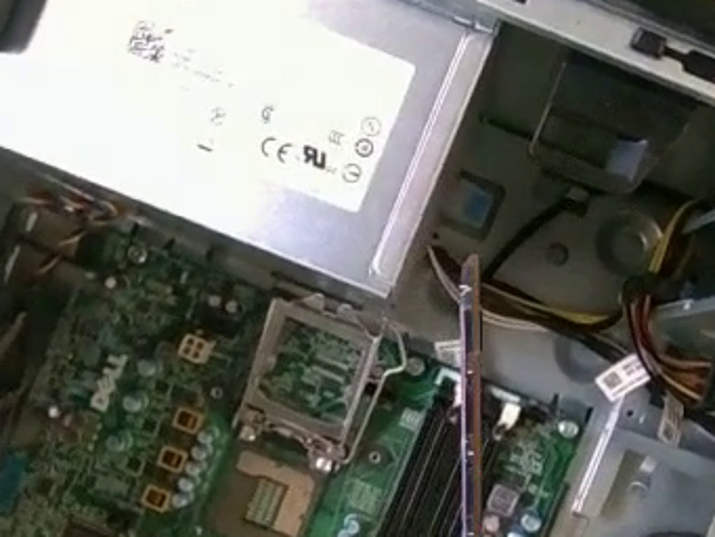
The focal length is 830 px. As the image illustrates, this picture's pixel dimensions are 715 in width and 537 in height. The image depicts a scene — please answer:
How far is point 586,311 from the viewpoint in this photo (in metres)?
0.36

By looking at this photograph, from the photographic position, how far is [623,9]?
0.706ft

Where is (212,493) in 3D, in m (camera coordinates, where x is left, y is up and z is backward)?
(0.063, -0.099, -0.359)

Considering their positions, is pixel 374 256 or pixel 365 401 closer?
pixel 374 256

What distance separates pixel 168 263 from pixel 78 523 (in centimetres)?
12.1

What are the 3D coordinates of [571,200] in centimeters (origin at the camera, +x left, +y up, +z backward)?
(-9.6, 3.0, -36.9)

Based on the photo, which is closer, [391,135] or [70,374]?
[391,135]

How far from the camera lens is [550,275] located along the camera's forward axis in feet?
1.21

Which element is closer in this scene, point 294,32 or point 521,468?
point 294,32

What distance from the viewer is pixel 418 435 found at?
34.9 centimetres

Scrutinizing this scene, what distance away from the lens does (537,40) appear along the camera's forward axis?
0.23 meters

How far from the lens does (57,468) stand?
1.202ft

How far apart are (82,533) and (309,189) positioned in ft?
0.72

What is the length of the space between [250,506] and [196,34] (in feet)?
0.68

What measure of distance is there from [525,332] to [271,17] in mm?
192

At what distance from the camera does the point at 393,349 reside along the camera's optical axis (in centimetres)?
35.5

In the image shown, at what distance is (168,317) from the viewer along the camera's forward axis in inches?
14.54

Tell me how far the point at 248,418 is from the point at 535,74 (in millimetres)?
192

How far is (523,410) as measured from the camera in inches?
13.80

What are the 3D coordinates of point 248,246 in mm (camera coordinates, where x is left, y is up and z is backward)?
(29, 6, -231)
